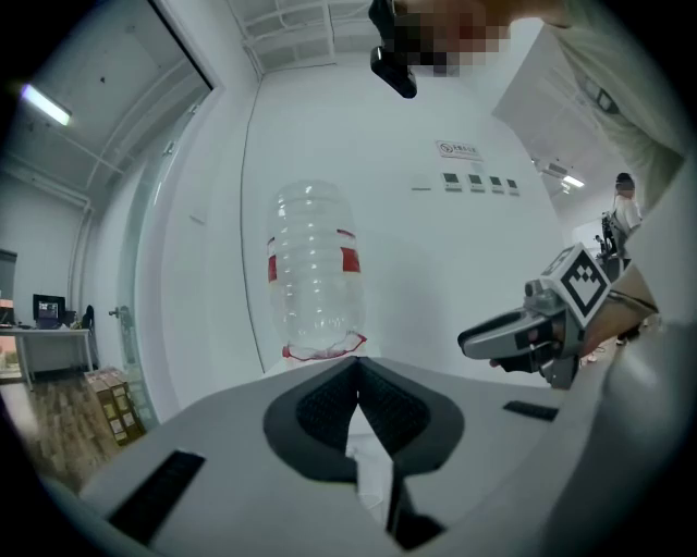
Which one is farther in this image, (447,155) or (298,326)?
(447,155)

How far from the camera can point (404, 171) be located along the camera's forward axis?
24.30 inches

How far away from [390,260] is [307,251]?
0.327 m

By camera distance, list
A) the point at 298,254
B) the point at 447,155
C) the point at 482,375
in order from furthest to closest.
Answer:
the point at 447,155 > the point at 482,375 > the point at 298,254

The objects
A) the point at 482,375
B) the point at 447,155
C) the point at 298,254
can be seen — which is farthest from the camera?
the point at 447,155

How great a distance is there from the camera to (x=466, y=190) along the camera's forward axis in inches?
23.49

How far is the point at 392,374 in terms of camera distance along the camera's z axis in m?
0.081

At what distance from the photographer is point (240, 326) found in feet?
1.860

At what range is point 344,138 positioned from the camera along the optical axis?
2.133 feet

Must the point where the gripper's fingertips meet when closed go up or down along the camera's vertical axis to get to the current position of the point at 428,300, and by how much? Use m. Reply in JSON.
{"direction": "down", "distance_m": 0.032}

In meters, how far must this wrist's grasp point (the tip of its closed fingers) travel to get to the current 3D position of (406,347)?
0.514

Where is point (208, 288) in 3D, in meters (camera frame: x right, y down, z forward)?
(-0.629, 0.051, 0.593)

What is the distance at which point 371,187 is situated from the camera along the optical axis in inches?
24.16

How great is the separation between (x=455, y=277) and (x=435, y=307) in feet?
0.461

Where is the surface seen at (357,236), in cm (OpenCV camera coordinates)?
(2.5, -15.1, 59.6)

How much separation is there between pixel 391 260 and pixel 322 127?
2.526 feet

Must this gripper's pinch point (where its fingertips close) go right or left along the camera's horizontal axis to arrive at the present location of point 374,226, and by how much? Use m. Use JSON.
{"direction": "right", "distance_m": 0.078}

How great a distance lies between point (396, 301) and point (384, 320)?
0.078 meters

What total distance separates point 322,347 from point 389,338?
276 millimetres

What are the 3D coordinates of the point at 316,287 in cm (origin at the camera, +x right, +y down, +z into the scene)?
(-7.7, 2.3, 36.1)

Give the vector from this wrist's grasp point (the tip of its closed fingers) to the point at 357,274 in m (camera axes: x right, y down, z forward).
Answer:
(0.009, -0.060, 0.295)

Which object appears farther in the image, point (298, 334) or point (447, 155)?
point (447, 155)

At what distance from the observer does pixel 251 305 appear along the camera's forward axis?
0.574m

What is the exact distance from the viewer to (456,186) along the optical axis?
1.971ft

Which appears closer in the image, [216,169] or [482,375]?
[482,375]

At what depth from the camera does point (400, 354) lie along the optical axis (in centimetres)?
54.3

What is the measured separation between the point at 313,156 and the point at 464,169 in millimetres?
715
